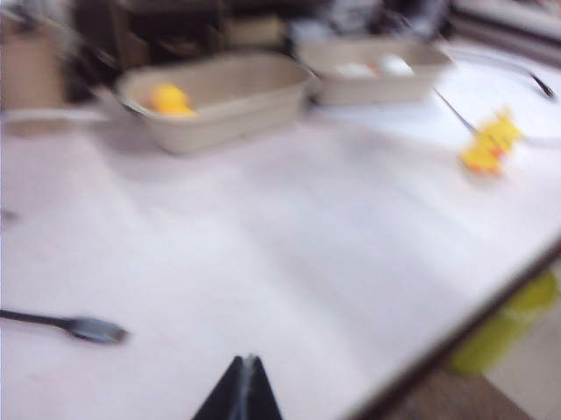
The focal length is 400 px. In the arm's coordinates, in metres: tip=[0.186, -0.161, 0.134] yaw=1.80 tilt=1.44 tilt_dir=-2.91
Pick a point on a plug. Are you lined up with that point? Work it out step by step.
Plug: at (88, 329)
Going straight down, the gripper lands: below the image
Error right in the image ≈ -0.097 m
Error up in the image ≈ 0.081 m
Image right, in the arm's axes = (cos(yaw), sin(yaw)) = (cos(1.80), sin(1.80)) = (-0.227, 0.974)
Image up, in the arm's axes = (-sin(yaw), cos(yaw)) = (-0.974, -0.227)
Move = error right * image right + error up * image up = -0.097 * (-0.227, 0.974) + 0.081 * (-0.974, -0.227) = (-0.057, -0.113) m
New position = tip + move = (0.186, -0.161) + (-0.057, -0.113) = (0.129, -0.274) m
Length of the move = sqrt((-0.057)^2 + (-0.113)^2) = 0.127 m
Lined up (within 0.02 m)? 0.127 >= 0.02, so no
